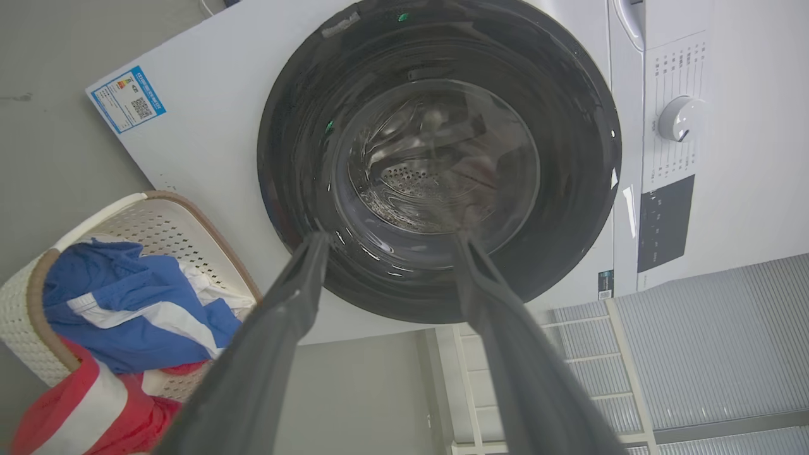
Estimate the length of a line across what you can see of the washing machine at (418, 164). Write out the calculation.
True size: about 76.6 cm
Endpoints: (147, 177), (643, 155)
Size in the image = sqrt((643 - 147)^2 + (177 - 155)^2) = 496 px
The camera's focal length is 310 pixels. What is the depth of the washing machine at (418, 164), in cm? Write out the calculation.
Distance = focal length * true size / size in the image = 310 * 76.6 / 496 = 47.9 cm
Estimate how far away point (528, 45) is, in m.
0.333
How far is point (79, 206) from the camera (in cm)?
43.1
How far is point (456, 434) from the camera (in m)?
1.909
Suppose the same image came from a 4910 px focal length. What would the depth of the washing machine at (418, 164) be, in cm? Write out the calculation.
Distance = focal length * true size / size in the image = 4910 * 76.6 / 496 = 758.3 cm
